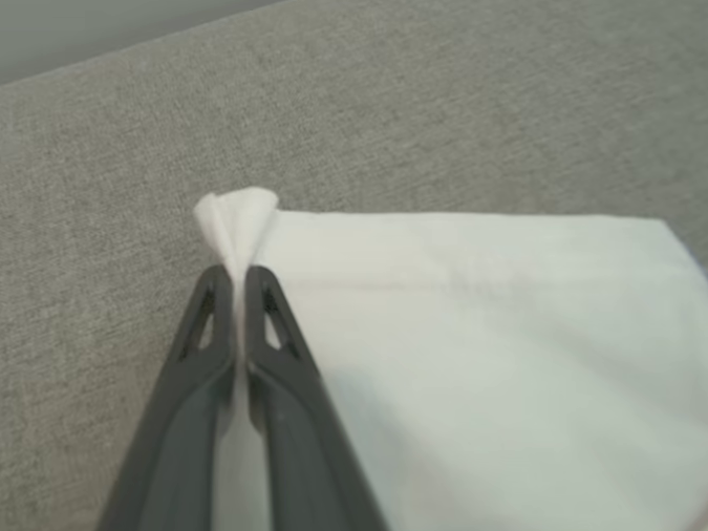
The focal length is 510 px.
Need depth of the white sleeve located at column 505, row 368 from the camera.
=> roughly 124 mm
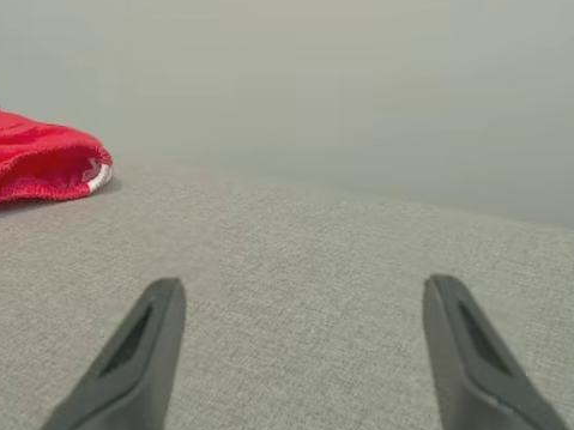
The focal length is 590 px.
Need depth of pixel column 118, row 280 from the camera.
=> roughly 302 mm
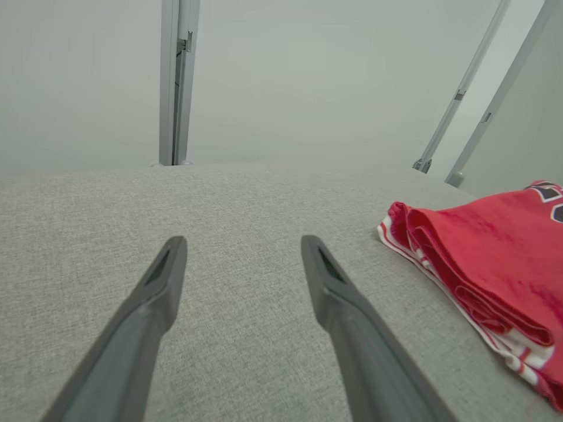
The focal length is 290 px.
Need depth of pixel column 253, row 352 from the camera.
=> roughly 152 mm
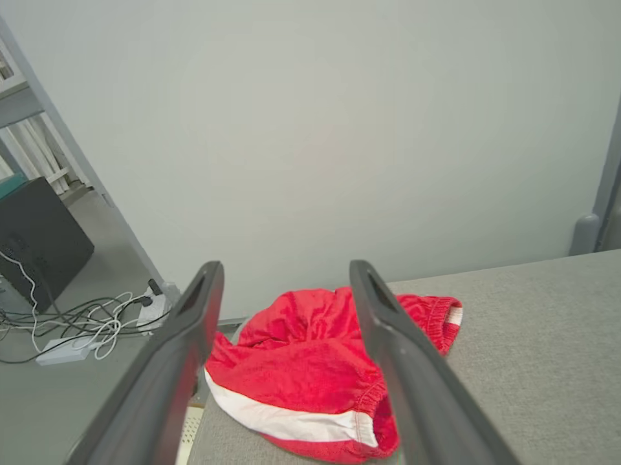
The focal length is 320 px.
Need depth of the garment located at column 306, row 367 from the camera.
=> roughly 304 mm
